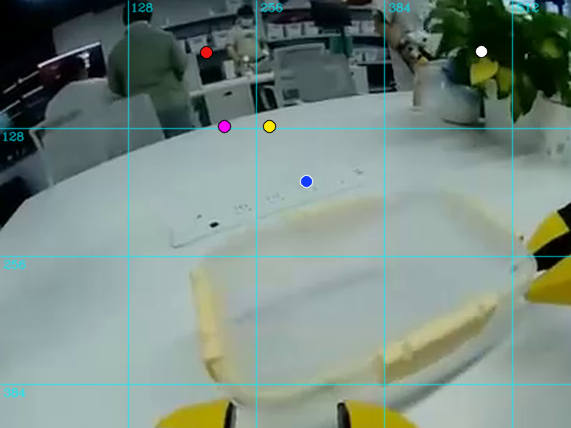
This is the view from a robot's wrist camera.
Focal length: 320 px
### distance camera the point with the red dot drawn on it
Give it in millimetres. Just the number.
4959

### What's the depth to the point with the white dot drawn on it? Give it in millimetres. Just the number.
409

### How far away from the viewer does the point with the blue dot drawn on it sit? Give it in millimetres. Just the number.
426

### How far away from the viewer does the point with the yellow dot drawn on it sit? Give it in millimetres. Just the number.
767

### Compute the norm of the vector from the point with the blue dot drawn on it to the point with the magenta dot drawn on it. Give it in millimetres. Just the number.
520

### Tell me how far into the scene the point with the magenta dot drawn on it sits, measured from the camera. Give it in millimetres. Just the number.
859

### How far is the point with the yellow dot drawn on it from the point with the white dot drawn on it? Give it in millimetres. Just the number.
520

